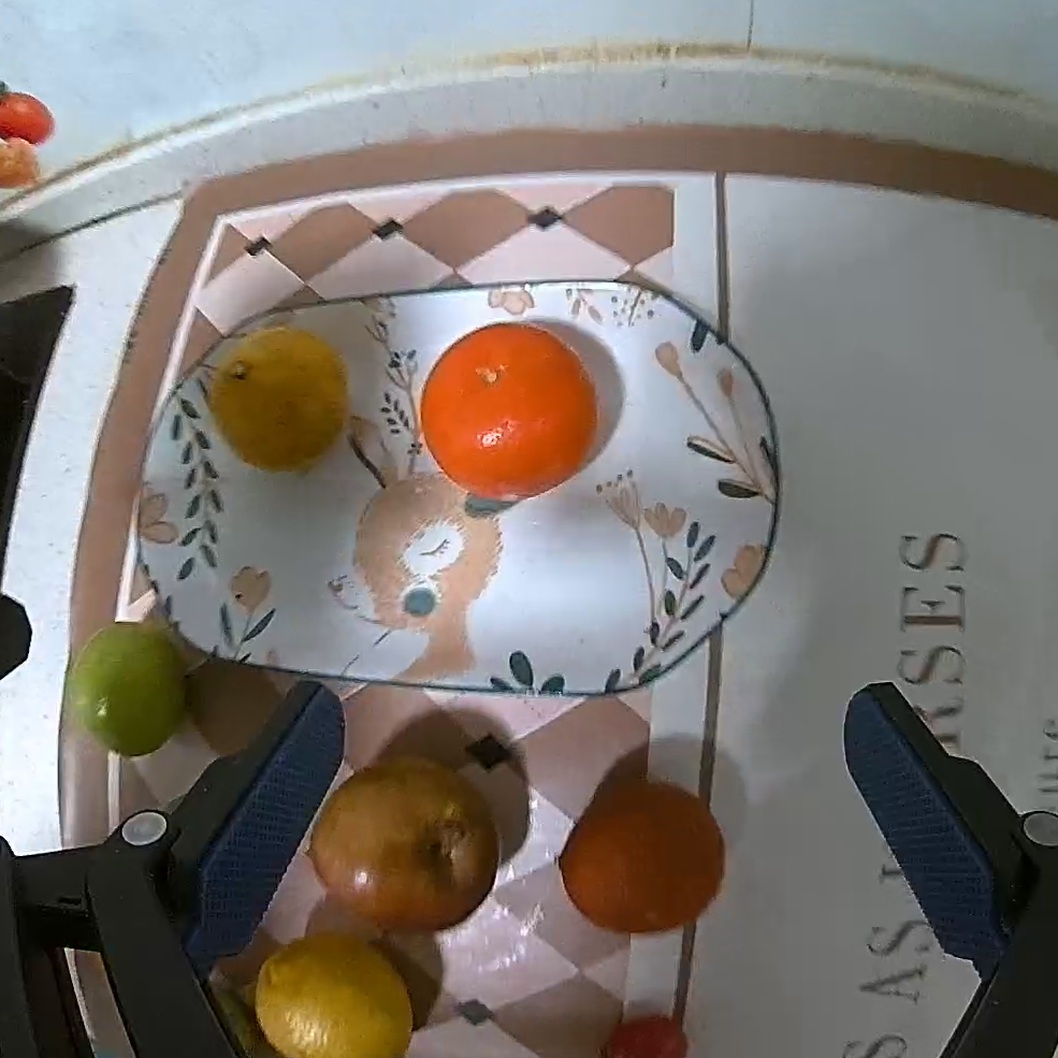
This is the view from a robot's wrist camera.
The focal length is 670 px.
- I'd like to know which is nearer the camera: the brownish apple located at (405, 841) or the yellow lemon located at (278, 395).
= brownish apple
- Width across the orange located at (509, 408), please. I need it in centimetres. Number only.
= 6.2
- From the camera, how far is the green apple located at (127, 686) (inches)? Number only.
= 8.8
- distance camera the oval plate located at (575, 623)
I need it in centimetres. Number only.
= 24.2
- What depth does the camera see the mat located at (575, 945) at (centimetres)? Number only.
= 22.1
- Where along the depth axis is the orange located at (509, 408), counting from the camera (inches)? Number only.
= 8.6
